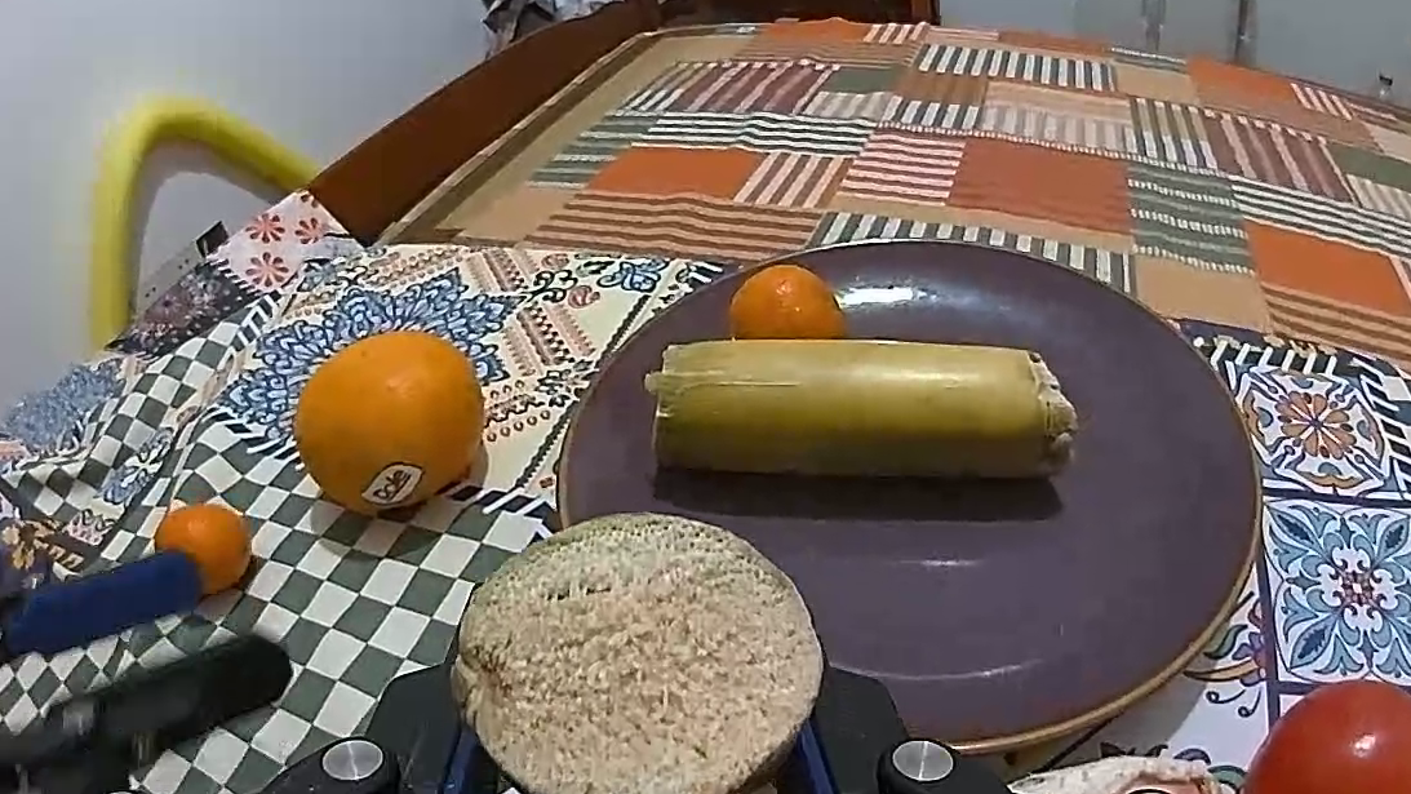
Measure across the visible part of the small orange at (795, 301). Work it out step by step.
Actual size ~ 3.2 cm
Opposite edges: (731, 301), (835, 301)
Size in the image = 835 - 731 = 104 px
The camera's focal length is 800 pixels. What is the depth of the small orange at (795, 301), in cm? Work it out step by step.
Distance = focal length * actual size / size in the image = 800 * 3.2 / 104 = 24.6 cm
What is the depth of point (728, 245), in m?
0.705
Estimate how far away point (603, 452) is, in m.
0.230
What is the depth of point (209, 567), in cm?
22.5
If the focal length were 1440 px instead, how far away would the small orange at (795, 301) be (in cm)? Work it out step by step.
Distance = focal length * actual size / size in the image = 1440 * 3.2 / 104 = 44.3 cm
